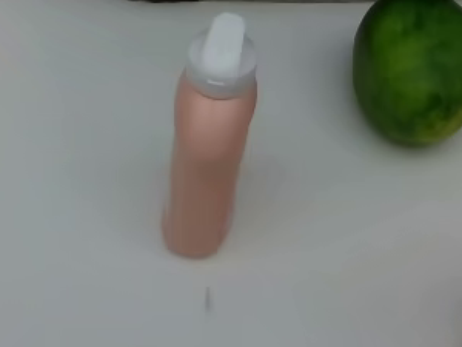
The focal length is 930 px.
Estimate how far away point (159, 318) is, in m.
0.41
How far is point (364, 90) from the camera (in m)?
0.46
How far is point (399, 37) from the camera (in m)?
0.45
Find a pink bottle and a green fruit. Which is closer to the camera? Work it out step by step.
Pink bottle: pixel (207, 154), depth ≈ 37.1 cm
Green fruit: pixel (419, 68), depth ≈ 44.2 cm
Compare the depths: 37.1 < 44.2
Answer: pink bottle
